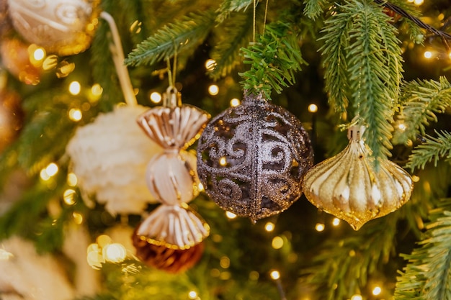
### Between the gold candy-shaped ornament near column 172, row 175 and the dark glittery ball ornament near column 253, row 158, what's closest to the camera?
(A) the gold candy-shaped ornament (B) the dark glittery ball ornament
(B)

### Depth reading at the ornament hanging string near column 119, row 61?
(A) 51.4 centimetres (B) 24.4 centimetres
(A)

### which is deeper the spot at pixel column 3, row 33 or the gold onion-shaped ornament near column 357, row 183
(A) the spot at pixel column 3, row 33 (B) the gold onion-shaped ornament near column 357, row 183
(A)

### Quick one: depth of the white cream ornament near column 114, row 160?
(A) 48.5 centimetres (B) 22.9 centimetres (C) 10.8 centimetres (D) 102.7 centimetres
(A)

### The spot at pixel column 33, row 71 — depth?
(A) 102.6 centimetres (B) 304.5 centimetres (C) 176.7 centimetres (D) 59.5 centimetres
(D)

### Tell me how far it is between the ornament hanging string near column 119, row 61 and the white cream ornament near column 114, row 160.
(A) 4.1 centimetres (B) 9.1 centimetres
(B)

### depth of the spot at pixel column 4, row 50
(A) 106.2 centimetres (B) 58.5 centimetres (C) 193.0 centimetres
(B)

